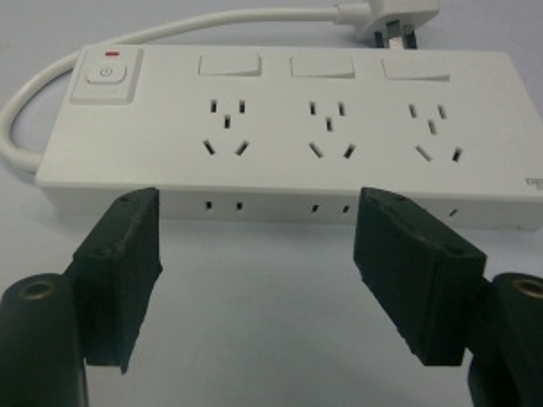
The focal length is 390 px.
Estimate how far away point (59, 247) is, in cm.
16.6
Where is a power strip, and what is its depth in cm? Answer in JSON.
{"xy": [309, 129], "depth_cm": 16.7}
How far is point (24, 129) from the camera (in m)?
0.201
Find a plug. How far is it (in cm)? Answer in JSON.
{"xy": [392, 8], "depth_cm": 19.7}
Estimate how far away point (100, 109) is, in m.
0.175
